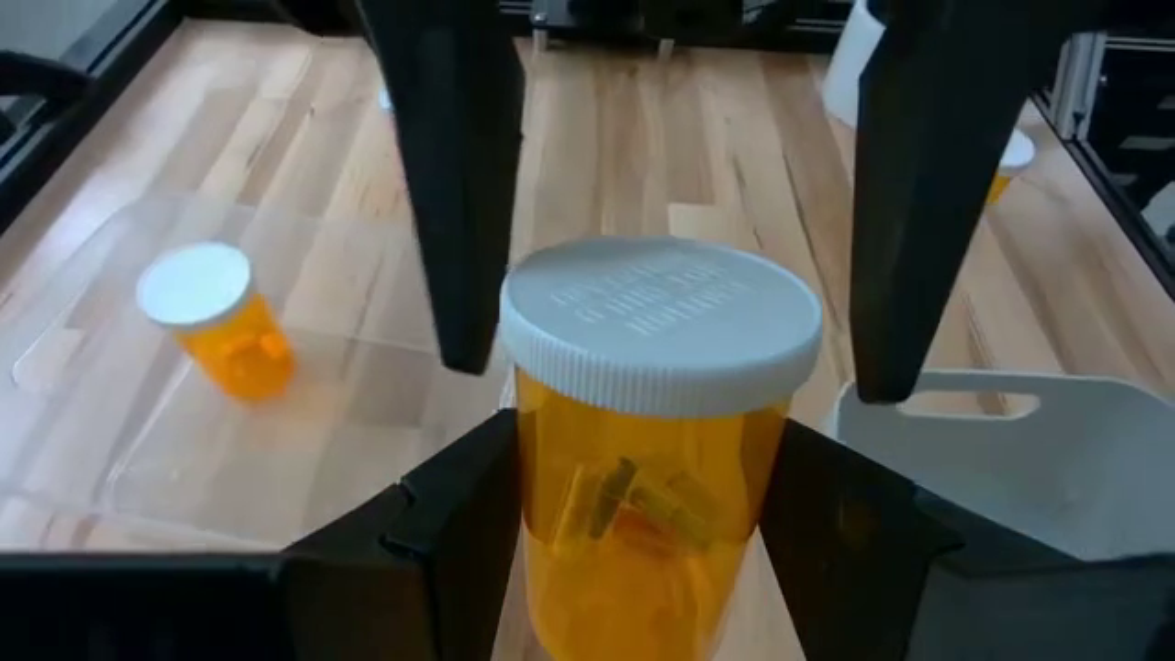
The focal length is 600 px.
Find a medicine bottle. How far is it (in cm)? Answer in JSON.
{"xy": [652, 423], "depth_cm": 7.4}
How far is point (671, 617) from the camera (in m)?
0.09
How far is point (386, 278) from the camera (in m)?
0.35
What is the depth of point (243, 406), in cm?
29.5
